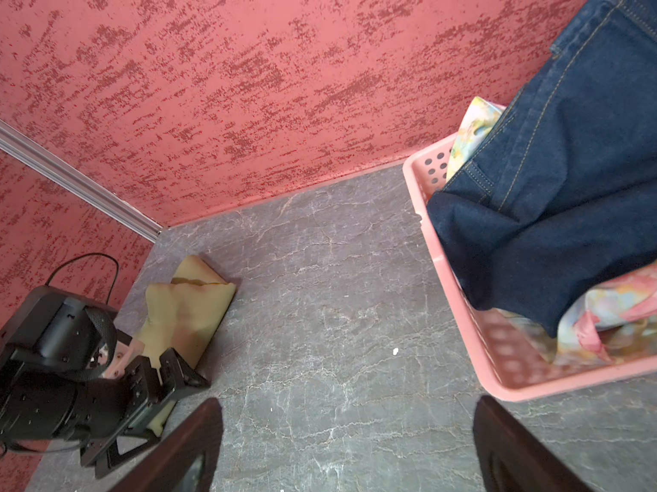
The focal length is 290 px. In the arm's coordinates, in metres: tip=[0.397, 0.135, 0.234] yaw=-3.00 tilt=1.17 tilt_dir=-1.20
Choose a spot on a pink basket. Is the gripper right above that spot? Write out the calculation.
Pink basket: pixel (516, 375)
Spot straight below the gripper: (463, 462)
Offset right in the picture ≈ 0.060 m
Offset up in the picture ≈ 0.059 m
Picture right, in the arm's axes = (cos(yaw), sin(yaw)) = (cos(-3.00), sin(-3.00)) = (-0.990, -0.141)
Picture up, in the arm's axes = (-sin(yaw), cos(yaw)) = (0.141, -0.990)
Move = offset right · picture right + offset up · picture up = 0.060 · (-0.990, -0.141) + 0.059 · (0.141, -0.990) = (-0.051, -0.067) m
Target = tip + move = (0.397, 0.135) + (-0.051, -0.067) = (0.346, 0.068) m
Distance to move = √((-0.051)² + (-0.067)²) = 0.084 m
Lined up (within 0.02 m)? 0.084 ≥ 0.02, so no
